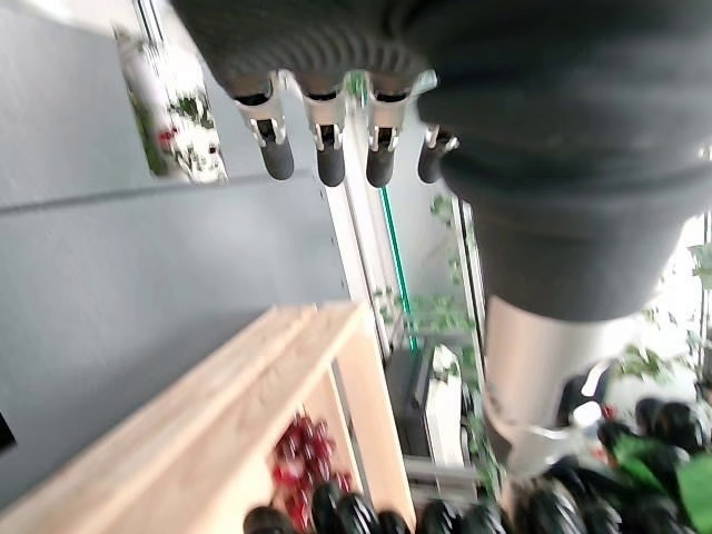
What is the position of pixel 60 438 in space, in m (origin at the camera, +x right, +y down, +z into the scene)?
(-0.226, 0.114, 0.260)

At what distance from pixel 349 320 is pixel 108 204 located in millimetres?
249

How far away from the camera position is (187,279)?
1.272ft

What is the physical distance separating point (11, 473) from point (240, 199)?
366 millimetres

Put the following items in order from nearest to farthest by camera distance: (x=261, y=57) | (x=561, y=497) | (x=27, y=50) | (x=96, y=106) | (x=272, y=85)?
1. (x=261, y=57)
2. (x=272, y=85)
3. (x=561, y=497)
4. (x=27, y=50)
5. (x=96, y=106)

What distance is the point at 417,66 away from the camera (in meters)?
0.077

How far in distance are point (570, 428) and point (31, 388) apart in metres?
0.331

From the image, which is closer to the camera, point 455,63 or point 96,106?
point 455,63

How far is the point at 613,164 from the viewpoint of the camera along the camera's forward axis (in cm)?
4.8

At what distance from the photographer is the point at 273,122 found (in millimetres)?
133

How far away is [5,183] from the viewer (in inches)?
9.61

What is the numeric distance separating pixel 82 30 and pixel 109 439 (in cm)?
35.4

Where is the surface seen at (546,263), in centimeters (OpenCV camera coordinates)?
(3.1, -0.4, 5.9)

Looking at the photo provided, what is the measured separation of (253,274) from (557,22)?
490mm

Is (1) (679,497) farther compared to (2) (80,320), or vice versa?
(2) (80,320)

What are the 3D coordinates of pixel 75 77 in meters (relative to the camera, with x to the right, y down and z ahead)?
(-0.249, -0.180, 0.298)

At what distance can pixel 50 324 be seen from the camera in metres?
0.263

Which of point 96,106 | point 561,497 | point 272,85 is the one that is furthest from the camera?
point 96,106

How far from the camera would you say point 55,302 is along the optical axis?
0.268 m

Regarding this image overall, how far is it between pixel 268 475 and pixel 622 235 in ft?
1.402

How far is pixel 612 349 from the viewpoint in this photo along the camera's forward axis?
65 millimetres

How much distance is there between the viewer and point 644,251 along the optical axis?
54 millimetres

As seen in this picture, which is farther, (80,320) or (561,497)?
(80,320)
